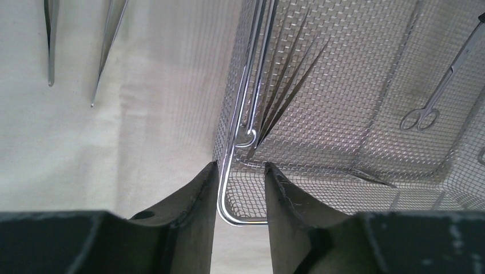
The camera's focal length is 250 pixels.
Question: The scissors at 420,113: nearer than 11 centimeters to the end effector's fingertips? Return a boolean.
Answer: false

